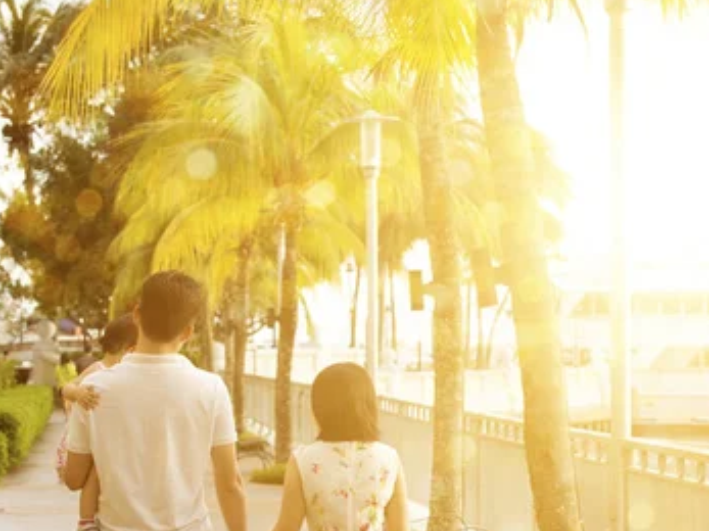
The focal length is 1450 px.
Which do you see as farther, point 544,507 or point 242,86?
point 242,86

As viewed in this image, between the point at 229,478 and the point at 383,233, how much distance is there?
5260cm

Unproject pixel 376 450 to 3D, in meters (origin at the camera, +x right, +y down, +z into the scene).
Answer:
(0.07, 0.61, 4.78)

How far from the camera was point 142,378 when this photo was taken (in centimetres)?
467

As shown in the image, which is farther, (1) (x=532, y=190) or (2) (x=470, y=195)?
(2) (x=470, y=195)

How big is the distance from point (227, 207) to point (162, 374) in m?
20.6

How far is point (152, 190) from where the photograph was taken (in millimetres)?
26516

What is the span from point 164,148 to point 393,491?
69.6 feet

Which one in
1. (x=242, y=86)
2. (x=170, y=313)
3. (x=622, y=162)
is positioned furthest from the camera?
(x=242, y=86)

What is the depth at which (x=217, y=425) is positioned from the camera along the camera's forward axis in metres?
4.75

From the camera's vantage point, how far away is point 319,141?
22.6 meters

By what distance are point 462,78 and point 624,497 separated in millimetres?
3971

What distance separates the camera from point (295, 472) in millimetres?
4810

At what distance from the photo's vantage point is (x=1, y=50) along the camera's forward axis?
50325mm

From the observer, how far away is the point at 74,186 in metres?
41.5

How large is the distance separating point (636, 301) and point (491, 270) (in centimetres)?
4907

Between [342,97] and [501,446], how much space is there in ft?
40.7

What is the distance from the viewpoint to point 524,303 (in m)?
7.12

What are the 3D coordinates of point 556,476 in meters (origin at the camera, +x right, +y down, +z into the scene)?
(1.00, 1.04, 7.09)

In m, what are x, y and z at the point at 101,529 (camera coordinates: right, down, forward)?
(-0.82, 0.86, 4.72)

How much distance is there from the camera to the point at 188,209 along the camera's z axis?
25926mm

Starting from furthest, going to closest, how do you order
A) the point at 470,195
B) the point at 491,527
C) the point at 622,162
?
the point at 470,195, the point at 491,527, the point at 622,162

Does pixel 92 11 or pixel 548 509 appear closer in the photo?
pixel 548 509
